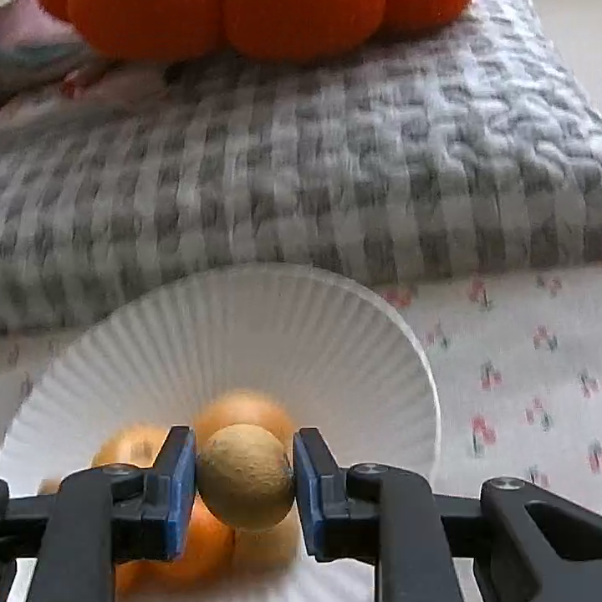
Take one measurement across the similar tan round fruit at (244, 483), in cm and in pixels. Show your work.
Actual span ≈ 2.3 cm
Edges: (244, 424), (244, 530)
Apparent span = 530 - 424 = 106 px
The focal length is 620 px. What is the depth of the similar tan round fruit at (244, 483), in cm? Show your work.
Depth = focal length × actual span / apparent span = 620 × 2.3 / 106 = 13.5 cm
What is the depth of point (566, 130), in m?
0.311
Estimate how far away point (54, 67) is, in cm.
55.8
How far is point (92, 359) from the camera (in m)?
0.328
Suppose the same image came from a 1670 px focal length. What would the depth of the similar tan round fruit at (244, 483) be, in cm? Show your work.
Depth = focal length × actual span / apparent span = 1670 × 2.3 / 106 = 36.2 cm
